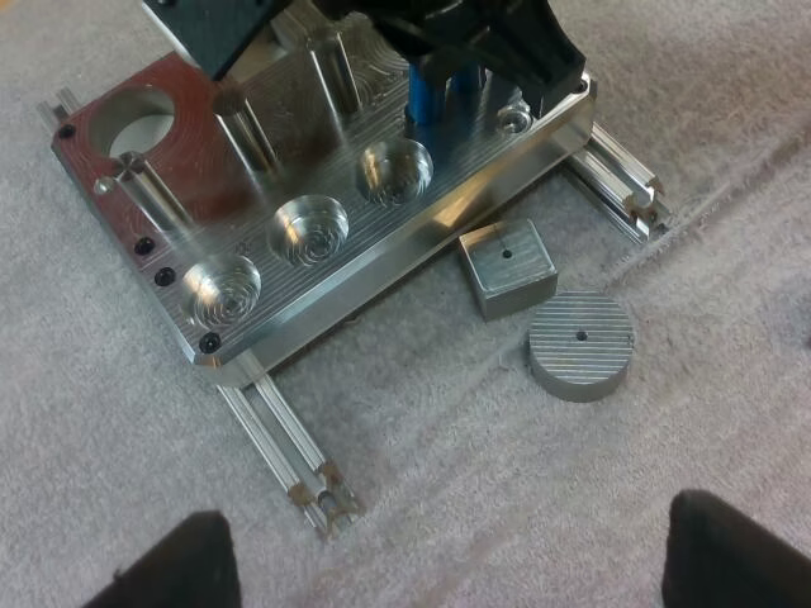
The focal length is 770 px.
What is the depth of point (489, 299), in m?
0.39
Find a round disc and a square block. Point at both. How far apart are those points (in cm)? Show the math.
Round disc: pixel (582, 346), depth ≈ 37.0 cm
Square block: pixel (508, 270), depth ≈ 39.1 cm
Difference across the image ≈ 5.0 cm
Depth difference = 39.1 − 37.0 = 2.1 cm
Straight-line distance = √(difference across the image² + depth difference²) = √(5.0² + 2.1²) = 5.4 cm
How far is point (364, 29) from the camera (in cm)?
43.1
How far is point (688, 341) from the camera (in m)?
0.39
